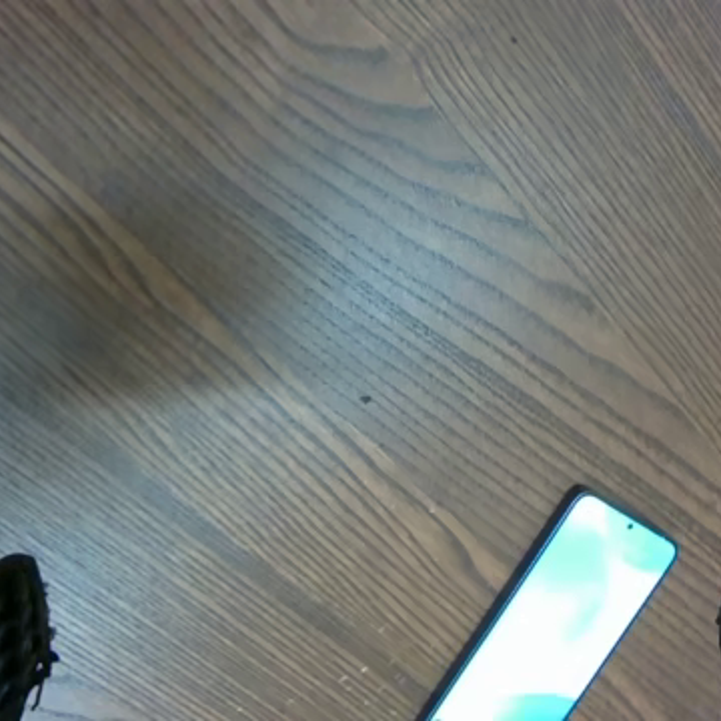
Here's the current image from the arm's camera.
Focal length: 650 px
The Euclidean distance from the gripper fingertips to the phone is 276 mm.
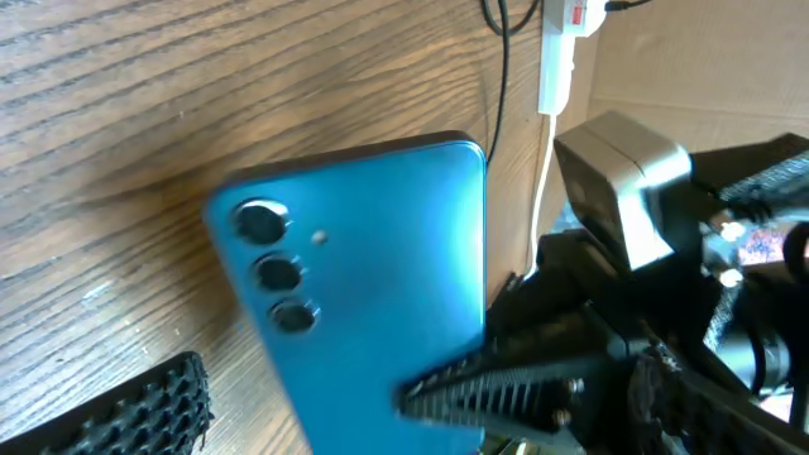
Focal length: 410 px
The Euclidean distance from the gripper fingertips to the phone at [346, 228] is 41 mm.
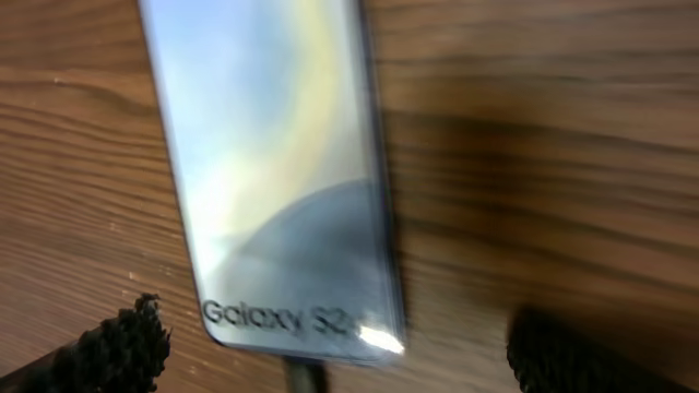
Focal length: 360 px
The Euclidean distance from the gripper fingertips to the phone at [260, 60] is 80 mm.
